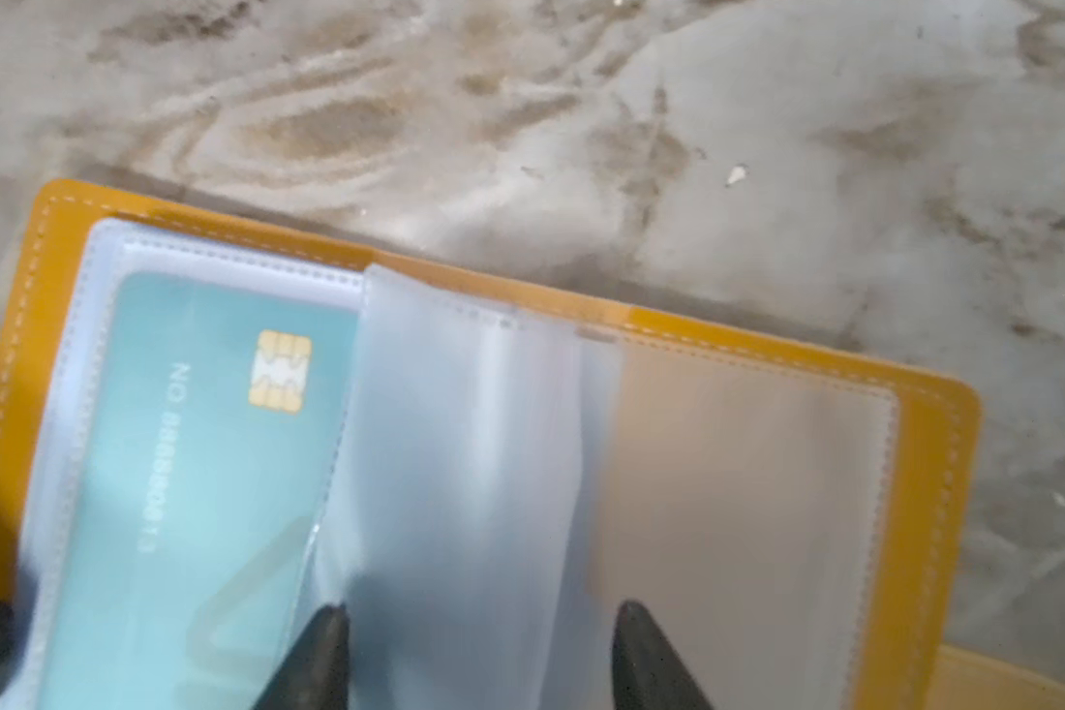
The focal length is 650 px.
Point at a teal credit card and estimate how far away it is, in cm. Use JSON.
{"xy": [215, 431], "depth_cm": 10.2}
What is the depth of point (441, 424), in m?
0.10
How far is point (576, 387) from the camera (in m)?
0.11
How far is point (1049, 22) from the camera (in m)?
0.12
